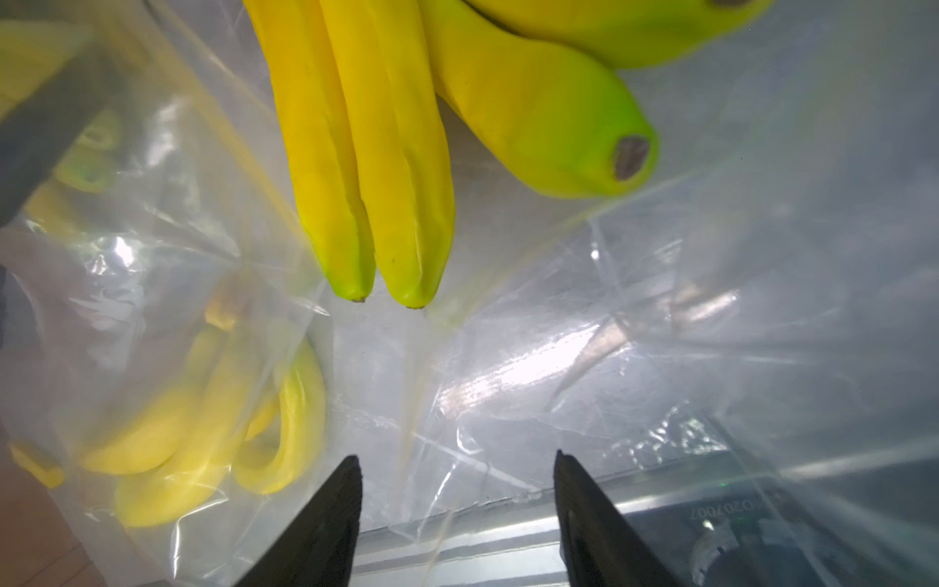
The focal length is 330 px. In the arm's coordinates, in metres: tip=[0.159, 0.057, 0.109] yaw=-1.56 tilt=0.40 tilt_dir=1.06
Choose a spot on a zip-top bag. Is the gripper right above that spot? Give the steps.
Zip-top bag: pixel (559, 330)
Going straight down, the gripper lands at: (522, 335)
Offset right in the image ≈ 0.019 m
Offset up in the image ≈ 0.005 m
Image right, in the arm's axes = (cos(yaw), sin(yaw)) = (cos(-1.56), sin(-1.56)) = (0.011, -1.000)
Image up, in the arm's axes = (-sin(yaw), cos(yaw)) = (1.000, 0.011)
Move = offset right × image right + offset up × image up = 0.019 × (0.011, -1.000) + 0.005 × (1.000, 0.011) = (0.005, -0.019) m
Goal = tip + move = (0.159, 0.057) + (0.005, -0.019) = (0.164, 0.038) m
Length of the move = √(0.005² + (-0.019)²) = 0.01965 m
Lined up (within 0.02 m)? 0.01965 < 0.02, so yes
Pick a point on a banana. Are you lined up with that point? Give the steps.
Banana: pixel (387, 152)
Going straight down, the gripper lands at: (522, 335)
Offset right in the image ≈ -0.036 m
Offset up in the image ≈ 0.084 m
Image right, in the arm's axes = (cos(yaw), sin(yaw)) = (cos(-1.56), sin(-1.56)) = (0.011, -1.000)
Image up, in the arm's axes = (-sin(yaw), cos(yaw)) = (1.000, 0.011)
Move = offset right × image right + offset up × image up = -0.036 × (0.011, -1.000) + 0.084 × (1.000, 0.011) = (0.084, 0.037) m
Goal = tip + move = (0.159, 0.057) + (0.084, 0.037) = (0.243, 0.094) m
Length of the move = √(0.084² + 0.037²) = 0.092 m
Lined up (within 0.02 m)? 0.092 ≥ 0.02, so no
